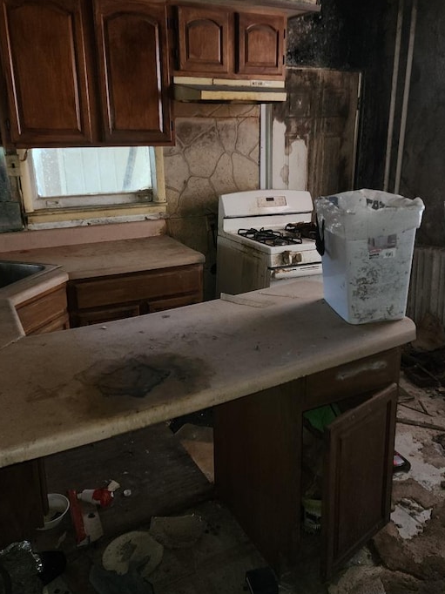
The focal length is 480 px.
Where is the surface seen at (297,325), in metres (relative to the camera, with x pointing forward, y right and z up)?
(1.66, 0.26, -0.10)

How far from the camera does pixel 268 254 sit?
284cm

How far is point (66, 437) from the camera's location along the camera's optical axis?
42.2 inches

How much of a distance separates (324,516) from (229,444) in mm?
559

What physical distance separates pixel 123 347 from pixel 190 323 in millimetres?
278

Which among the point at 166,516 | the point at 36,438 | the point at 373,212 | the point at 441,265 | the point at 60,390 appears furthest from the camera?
the point at 441,265

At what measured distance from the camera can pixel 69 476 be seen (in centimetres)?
237

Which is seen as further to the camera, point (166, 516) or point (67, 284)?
point (67, 284)

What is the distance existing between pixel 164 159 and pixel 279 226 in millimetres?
974

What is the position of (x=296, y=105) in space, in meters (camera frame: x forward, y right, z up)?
(3.55, 0.56, 1.45)

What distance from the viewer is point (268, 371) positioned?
1.34m

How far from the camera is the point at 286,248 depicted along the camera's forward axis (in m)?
2.88

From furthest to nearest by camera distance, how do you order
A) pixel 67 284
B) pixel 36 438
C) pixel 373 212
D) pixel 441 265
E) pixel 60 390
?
1. pixel 441 265
2. pixel 67 284
3. pixel 373 212
4. pixel 60 390
5. pixel 36 438

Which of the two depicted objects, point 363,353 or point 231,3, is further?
point 231,3

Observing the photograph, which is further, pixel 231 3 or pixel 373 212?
pixel 231 3

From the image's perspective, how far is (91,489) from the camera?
7.37ft

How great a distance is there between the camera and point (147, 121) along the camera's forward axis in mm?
2726

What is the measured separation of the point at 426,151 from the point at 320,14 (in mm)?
1287

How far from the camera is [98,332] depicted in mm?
1628

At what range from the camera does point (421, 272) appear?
11.7ft

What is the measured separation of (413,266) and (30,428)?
3.19 meters

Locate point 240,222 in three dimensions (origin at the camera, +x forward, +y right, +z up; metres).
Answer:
(3.38, 0.13, 0.53)

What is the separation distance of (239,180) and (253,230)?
0.47 m
